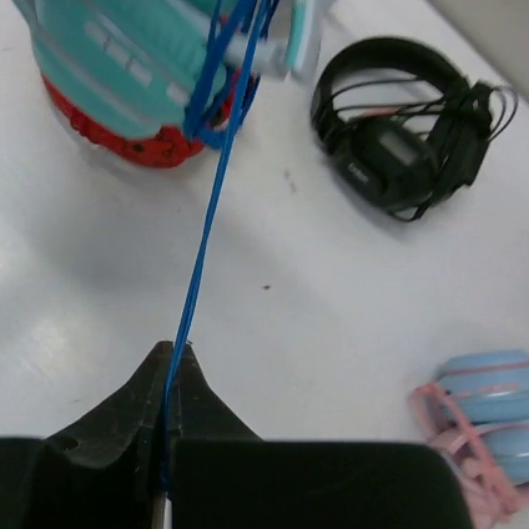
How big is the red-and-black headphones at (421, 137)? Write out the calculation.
Physical size: about 16.5 cm
Edge pixels: (317, 85), (479, 166)
Apparent size = sqrt((479 - 317)^2 + (166 - 85)^2) = 181 px
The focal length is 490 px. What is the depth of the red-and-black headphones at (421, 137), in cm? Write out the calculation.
Depth = focal length * physical size / apparent size = 490 * 16.5 / 181 = 44.7 cm
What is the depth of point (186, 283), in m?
0.41
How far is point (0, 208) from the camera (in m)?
0.39
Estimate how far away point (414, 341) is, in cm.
45.2
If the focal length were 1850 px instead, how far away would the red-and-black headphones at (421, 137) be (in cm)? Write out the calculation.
Depth = focal length * physical size / apparent size = 1850 * 16.5 / 181 = 168.6 cm
